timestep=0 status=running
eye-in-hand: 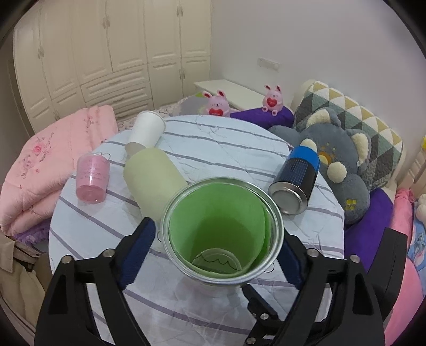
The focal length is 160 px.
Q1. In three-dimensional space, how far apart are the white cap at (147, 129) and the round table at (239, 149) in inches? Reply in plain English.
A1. roughly 7.5 inches

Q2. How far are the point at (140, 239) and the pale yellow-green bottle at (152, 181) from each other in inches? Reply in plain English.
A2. It's about 4.6 inches.

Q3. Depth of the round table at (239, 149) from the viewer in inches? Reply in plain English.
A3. About 13.2 inches.

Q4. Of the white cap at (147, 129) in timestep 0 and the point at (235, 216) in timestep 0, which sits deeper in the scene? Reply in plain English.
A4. I think the white cap at (147, 129) in timestep 0.

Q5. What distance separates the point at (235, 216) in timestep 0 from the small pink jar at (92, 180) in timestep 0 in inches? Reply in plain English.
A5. Roughly 9.0 inches.

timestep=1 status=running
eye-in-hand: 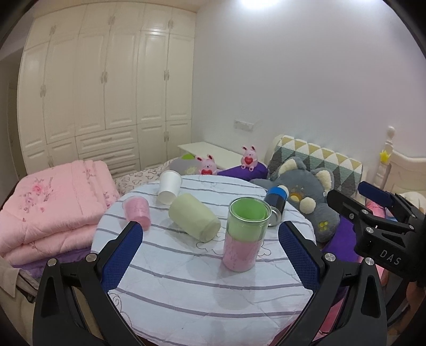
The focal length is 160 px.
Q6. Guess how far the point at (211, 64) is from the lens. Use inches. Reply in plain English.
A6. 63.8 inches.

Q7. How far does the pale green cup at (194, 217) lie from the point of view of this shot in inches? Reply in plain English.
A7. It's roughly 13.0 inches from the lens.

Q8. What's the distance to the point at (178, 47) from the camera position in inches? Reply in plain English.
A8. 64.7 inches, roughly.

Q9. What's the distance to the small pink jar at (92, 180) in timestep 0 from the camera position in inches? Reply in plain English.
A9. Around 8.4 inches.

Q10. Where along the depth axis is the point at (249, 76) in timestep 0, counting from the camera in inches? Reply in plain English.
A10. That's 52.0 inches.

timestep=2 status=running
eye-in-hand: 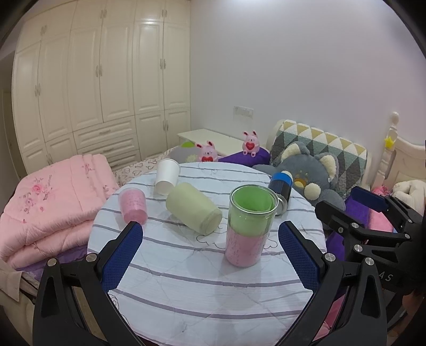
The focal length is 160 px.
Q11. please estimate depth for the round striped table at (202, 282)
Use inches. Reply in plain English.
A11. Estimated at 8.7 inches.

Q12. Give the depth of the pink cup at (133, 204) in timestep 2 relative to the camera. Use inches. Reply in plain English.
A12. It's 12.4 inches away.

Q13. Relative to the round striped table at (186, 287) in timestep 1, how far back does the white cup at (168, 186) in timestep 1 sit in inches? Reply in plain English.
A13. I'd say 8.4 inches.

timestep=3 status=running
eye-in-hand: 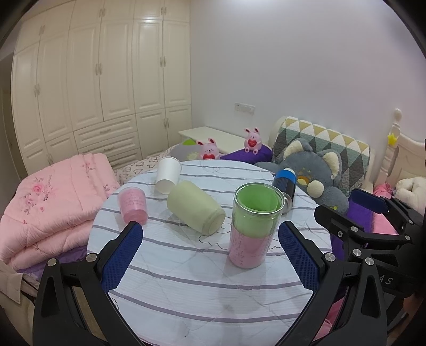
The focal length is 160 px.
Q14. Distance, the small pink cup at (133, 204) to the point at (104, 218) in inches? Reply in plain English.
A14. Around 4.4 inches.

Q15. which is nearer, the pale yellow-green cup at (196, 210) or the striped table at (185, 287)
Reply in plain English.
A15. Pretty sure it's the striped table.

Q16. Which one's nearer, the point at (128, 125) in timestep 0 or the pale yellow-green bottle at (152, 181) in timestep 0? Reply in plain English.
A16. The pale yellow-green bottle at (152, 181) in timestep 0 is nearer the lens.

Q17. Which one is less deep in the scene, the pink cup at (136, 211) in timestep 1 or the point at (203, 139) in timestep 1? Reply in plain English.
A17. The pink cup at (136, 211) in timestep 1 is nearer.

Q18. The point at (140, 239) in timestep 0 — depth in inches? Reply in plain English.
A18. About 3.4 inches from the camera.

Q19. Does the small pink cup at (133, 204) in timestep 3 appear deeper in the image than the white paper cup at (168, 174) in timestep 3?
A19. no

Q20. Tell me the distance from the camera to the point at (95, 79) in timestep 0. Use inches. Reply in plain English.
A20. The point at (95, 79) in timestep 0 sits about 46.6 inches away.

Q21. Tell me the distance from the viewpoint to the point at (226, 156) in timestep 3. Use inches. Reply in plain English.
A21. Around 37.5 inches.

